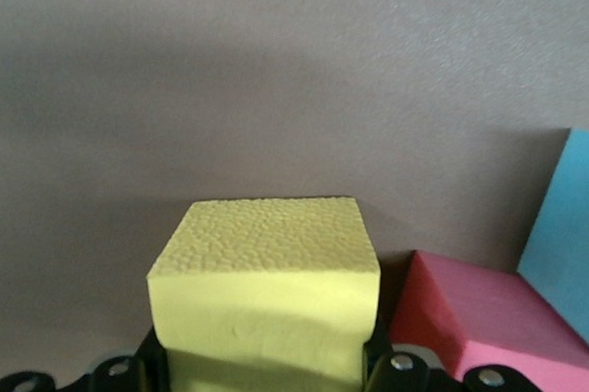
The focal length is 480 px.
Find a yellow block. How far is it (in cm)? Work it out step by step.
Location: (264, 285)
Endpoints: (153, 317), (375, 317)
Span in the image = 375 − 153 = 222 px
Actual span ≈ 5.7 cm
Distance from the camera = focal length × actual span ÷ span in the image = 480 × 5.7 ÷ 222 = 12.3 cm
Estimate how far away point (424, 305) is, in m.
0.158
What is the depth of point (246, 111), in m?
0.170
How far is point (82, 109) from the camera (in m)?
0.169
